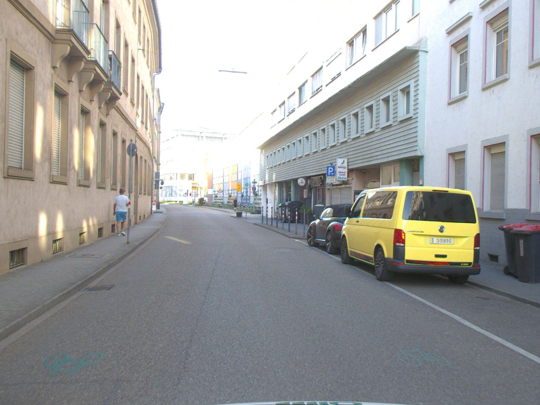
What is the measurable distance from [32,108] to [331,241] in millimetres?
8955

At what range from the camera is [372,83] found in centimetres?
2270

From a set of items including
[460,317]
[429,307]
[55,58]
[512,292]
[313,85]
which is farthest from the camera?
[313,85]

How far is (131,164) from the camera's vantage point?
28.2m

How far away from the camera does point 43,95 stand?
1213 centimetres

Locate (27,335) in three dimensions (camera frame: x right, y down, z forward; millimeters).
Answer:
(-2770, 1451, 6354)

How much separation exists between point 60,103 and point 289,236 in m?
12.3

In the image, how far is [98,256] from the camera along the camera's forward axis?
13.8 m

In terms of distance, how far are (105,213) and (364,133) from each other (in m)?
11.2

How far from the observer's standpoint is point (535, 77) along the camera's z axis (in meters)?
11.8

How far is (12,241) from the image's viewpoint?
10.5m

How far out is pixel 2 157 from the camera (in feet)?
32.6

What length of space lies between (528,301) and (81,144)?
12.5m

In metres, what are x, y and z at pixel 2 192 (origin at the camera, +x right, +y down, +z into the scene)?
(-4.81, -0.17, 10.01)

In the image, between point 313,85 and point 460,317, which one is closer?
point 460,317

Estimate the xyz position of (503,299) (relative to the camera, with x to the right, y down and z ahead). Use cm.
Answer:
(403, 160, 929)

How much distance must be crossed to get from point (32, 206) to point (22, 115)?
1795 millimetres

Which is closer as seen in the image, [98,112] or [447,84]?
[447,84]

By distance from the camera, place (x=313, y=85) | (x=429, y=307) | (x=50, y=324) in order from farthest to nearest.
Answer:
(x=313, y=85) > (x=429, y=307) > (x=50, y=324)

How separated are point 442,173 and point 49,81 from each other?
11.3 m

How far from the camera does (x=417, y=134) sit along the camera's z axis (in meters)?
18.1

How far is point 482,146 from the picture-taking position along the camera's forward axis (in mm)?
14150

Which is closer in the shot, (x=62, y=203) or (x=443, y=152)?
(x=62, y=203)
